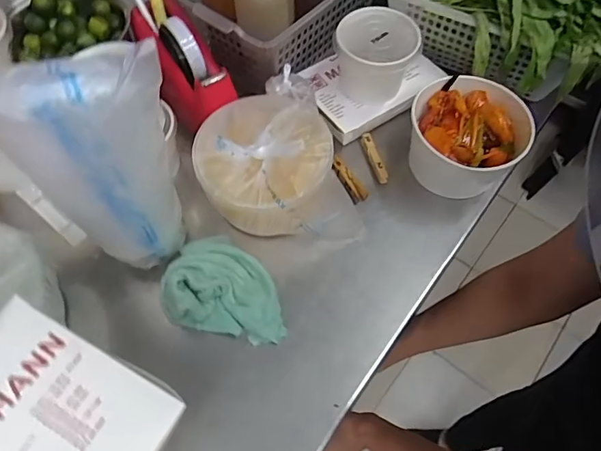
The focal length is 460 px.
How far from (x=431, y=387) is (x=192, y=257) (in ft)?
3.420

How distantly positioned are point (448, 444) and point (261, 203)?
0.901 meters

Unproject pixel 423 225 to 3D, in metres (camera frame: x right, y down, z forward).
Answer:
(0.146, 0.000, 0.554)

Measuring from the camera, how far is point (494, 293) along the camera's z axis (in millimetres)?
477

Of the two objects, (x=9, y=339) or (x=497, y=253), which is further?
(x=497, y=253)

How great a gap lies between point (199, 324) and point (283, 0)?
0.378m

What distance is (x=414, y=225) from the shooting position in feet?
1.815

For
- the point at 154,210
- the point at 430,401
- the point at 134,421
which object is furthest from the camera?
the point at 430,401

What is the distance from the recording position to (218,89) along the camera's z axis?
55.4 cm

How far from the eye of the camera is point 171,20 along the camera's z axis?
0.565 meters

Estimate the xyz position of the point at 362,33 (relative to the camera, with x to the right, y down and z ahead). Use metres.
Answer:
(0.072, -0.224, 0.541)

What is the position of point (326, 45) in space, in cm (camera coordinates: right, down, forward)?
(3.7, -25.1, 64.6)

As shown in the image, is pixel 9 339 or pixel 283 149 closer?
pixel 9 339

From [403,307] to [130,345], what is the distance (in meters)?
0.305

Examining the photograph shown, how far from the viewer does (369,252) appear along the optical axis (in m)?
0.532

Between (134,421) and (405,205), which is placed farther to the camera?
(405,205)

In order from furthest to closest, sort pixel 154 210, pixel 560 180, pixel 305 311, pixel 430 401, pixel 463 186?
pixel 560 180 → pixel 430 401 → pixel 463 186 → pixel 305 311 → pixel 154 210

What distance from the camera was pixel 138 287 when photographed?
0.538m

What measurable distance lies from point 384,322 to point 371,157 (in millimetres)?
209

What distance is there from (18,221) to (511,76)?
667mm

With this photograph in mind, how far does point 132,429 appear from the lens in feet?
0.986

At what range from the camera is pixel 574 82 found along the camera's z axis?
1.829 feet

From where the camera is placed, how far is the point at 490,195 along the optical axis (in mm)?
560
